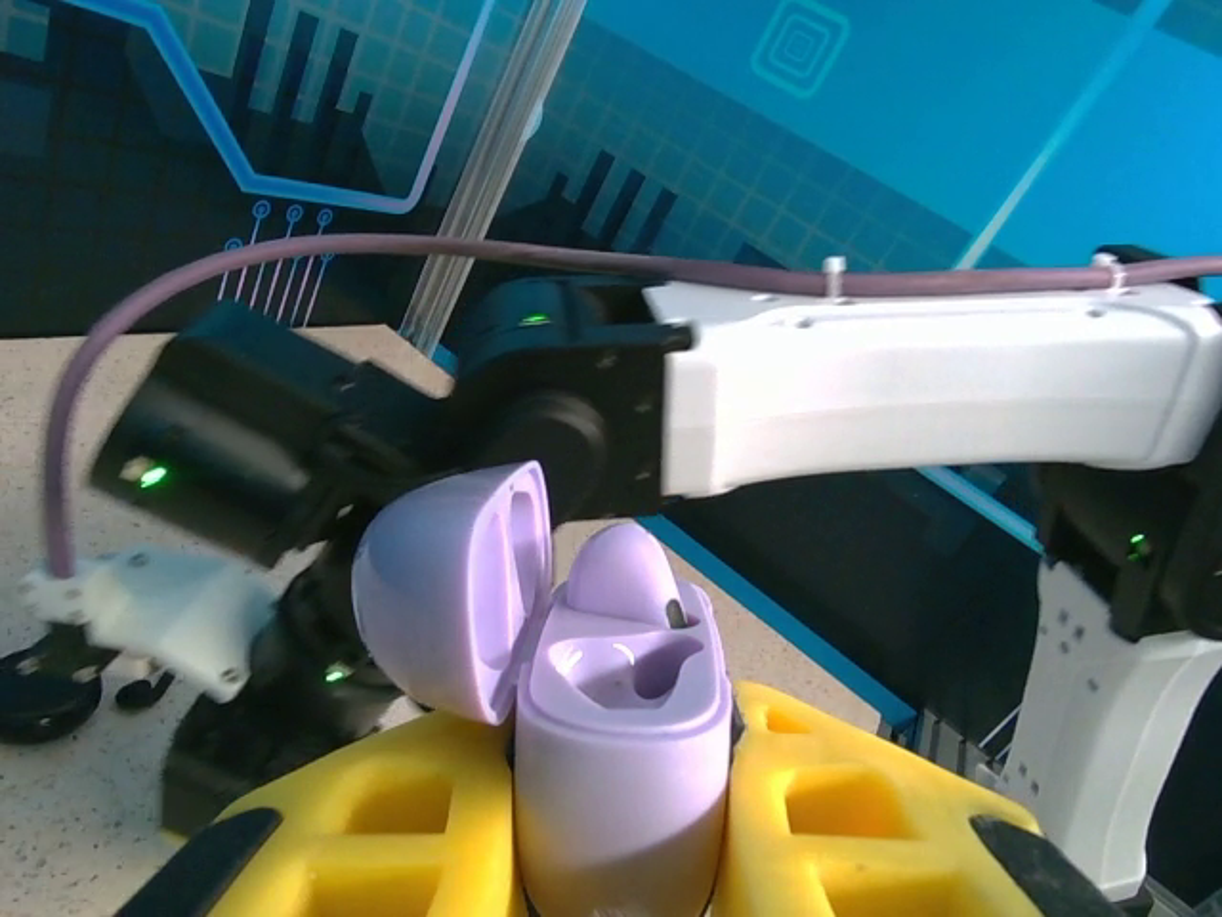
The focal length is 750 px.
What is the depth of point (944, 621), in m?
0.738
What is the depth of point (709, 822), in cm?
6.7
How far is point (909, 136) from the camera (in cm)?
67.8
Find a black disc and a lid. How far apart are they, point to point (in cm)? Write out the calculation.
Black disc: pixel (44, 707), depth ≈ 33.7 cm
Lid: pixel (451, 568), depth ≈ 6.7 cm
Gap in the image plane ≈ 26.7 cm
Depth gap = 33.7 - 6.7 = 27.0 cm
Distance = sqrt(gap in the image plane^2 + depth gap^2) = sqrt(26.7^2 + 27.0^2) = 38.0 cm
